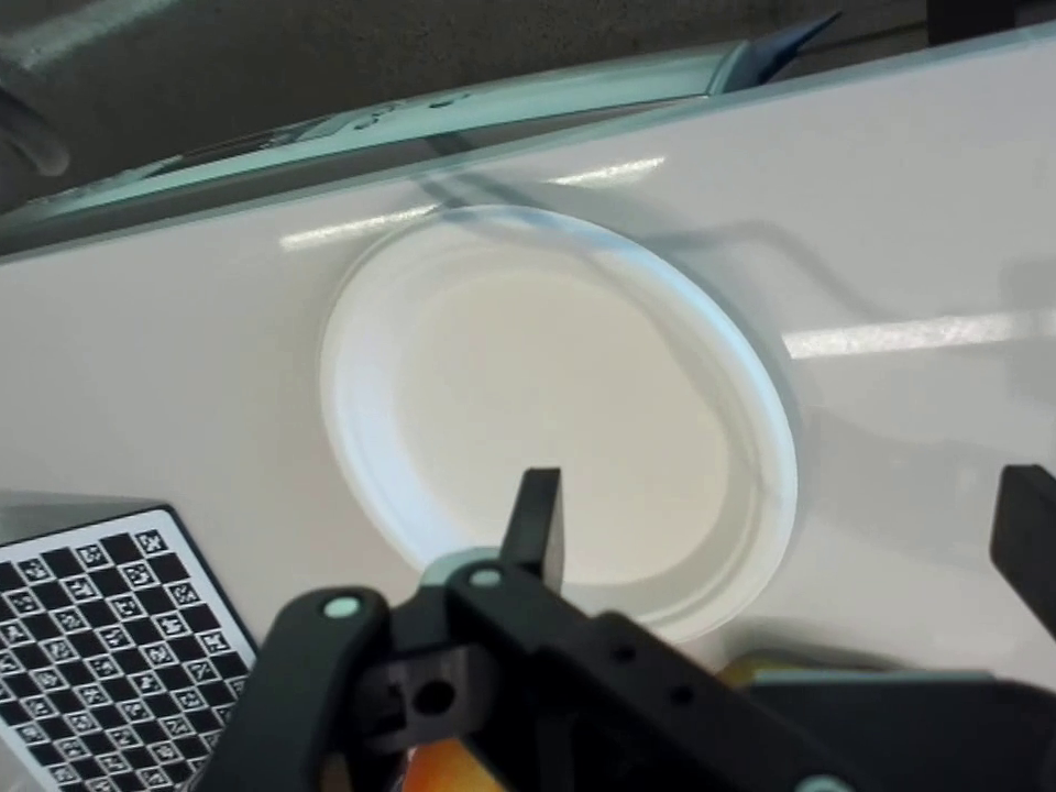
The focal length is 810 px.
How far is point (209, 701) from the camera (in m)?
0.542
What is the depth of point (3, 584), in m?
0.500
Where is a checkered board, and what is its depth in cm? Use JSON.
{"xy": [87, 648], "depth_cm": 52.2}
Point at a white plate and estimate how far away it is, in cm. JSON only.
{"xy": [571, 408], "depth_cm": 35.4}
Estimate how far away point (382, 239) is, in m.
0.343
